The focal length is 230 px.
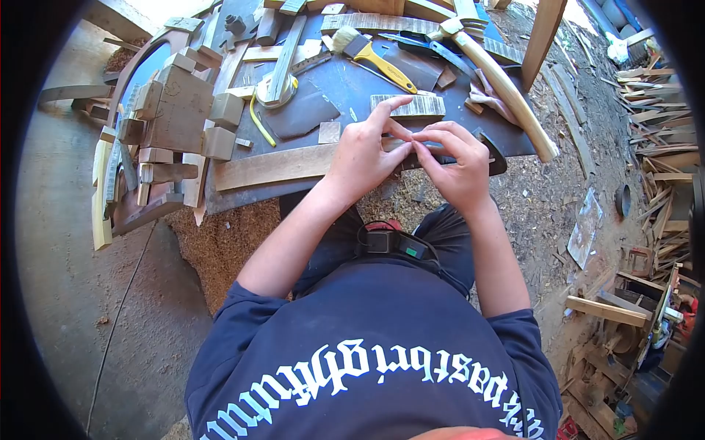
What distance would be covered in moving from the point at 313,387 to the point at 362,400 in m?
0.042

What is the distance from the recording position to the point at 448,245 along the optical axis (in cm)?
57.2

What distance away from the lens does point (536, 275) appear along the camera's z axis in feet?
3.729

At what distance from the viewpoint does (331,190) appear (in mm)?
271

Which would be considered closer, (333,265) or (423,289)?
(423,289)

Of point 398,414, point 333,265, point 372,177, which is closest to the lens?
point 398,414

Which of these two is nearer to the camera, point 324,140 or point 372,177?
point 372,177

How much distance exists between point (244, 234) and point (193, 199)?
2.531 ft

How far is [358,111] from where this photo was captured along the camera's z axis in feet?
1.055

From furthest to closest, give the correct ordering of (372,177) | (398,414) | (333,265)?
1. (333,265)
2. (372,177)
3. (398,414)

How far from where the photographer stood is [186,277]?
3.237 feet

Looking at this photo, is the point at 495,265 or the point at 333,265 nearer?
the point at 495,265

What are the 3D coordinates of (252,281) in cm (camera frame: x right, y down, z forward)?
(-15.9, 8.2, 29.1)

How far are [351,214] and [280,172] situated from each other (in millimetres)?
236

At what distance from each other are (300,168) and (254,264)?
15.7cm

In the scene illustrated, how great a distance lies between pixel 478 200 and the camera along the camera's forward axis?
0.261 metres

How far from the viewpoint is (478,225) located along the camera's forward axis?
0.920 ft

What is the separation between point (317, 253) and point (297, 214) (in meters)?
0.220

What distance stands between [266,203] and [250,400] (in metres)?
0.979

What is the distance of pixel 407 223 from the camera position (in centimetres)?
107.5

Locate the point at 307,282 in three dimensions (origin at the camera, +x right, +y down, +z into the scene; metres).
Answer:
(-0.123, 0.129, 0.483)

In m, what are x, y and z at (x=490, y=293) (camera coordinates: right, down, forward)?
(0.206, 0.111, 0.310)

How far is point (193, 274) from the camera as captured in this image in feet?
3.354
